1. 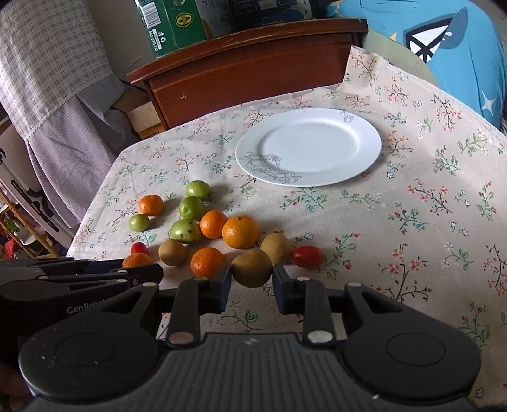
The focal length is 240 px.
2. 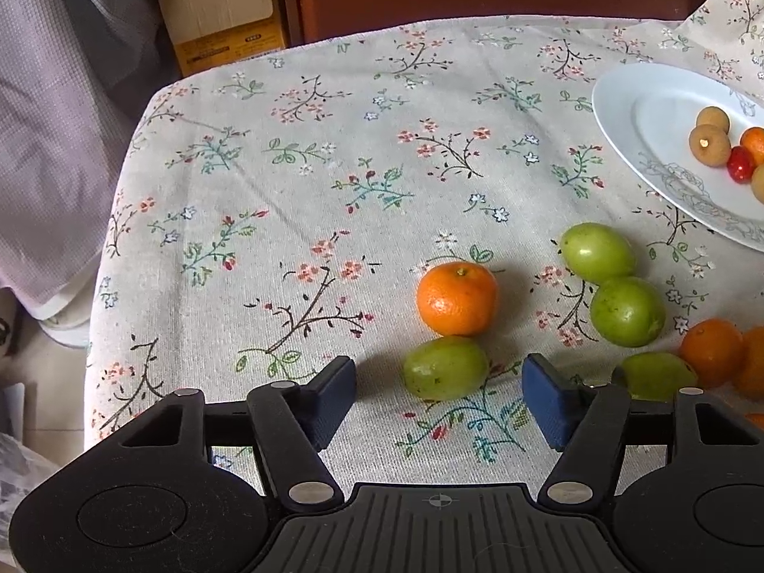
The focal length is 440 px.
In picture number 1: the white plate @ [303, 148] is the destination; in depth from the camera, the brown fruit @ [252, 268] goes farther
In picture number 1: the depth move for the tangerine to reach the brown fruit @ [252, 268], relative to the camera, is closer
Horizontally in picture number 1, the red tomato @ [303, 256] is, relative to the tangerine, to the right.
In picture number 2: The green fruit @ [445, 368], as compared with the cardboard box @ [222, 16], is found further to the right in the image.
